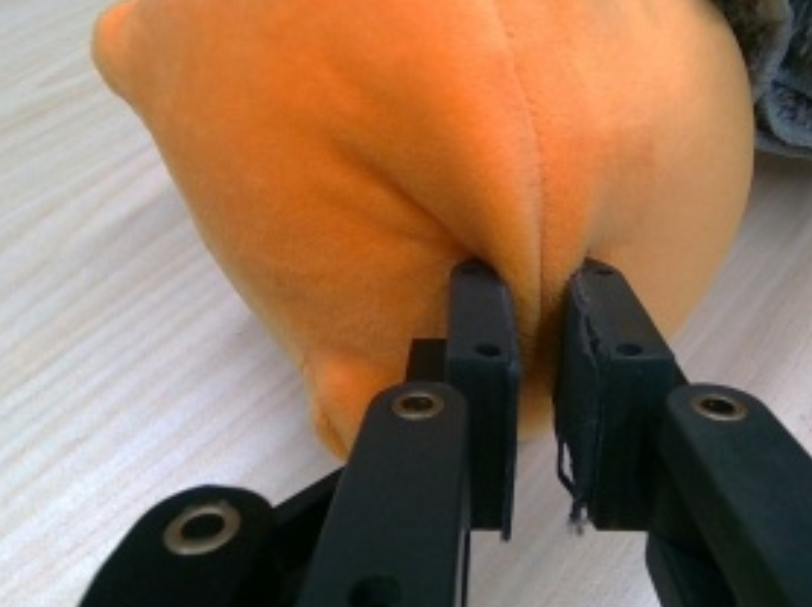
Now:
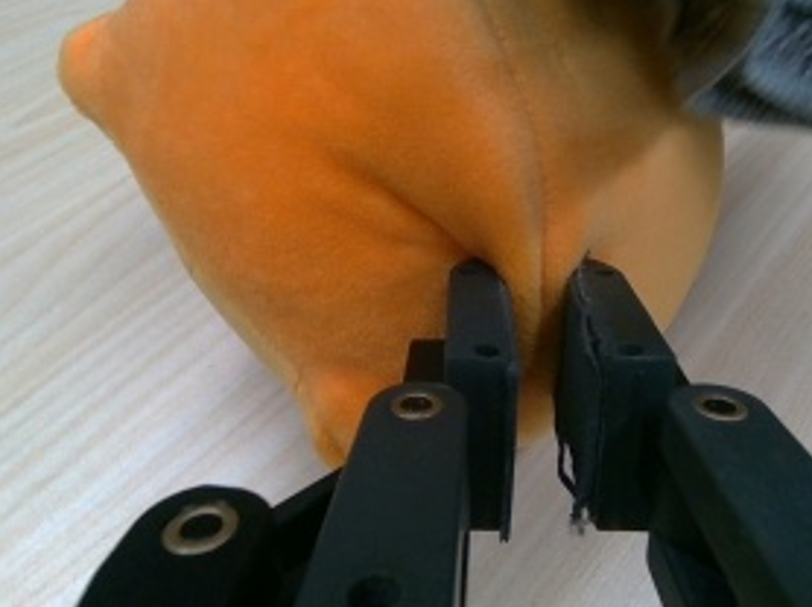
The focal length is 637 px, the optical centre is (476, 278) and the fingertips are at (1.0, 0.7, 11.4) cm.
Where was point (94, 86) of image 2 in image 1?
[124, 65]
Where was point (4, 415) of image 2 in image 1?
[32, 376]
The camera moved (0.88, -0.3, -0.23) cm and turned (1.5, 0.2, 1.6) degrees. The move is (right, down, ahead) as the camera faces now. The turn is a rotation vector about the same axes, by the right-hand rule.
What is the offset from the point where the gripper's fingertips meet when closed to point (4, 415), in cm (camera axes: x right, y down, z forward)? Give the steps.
Same point in image 1: (32, 376)
Lens distortion: small
Without the rotation = (32, 376) rotated by (-1.5, -0.2, -1.6) degrees = (30, 406)
Shift in x = 30 - 4 = 26 px
Pixels from centre = 30 - 476 = -446 px
Depth = (focal length * move right - pixels from centre * move ahead) / shift = (637 * 0.88 - (-446) * (-0.23)) / 26 = (560.56 - 102.58) / 26 = 457.98 / 26 = 17.6 cm
Right of the camera: about -13.2 cm
Down from the camera: about 3.9 cm
Offset = (right, down, depth) - fingertips = (-13.2, 3.9, 17.6) - (1.0, 0.7, 11.4) = (-14.2, 3.2, 6.2) cm
Is that point where the fingertips would close? no
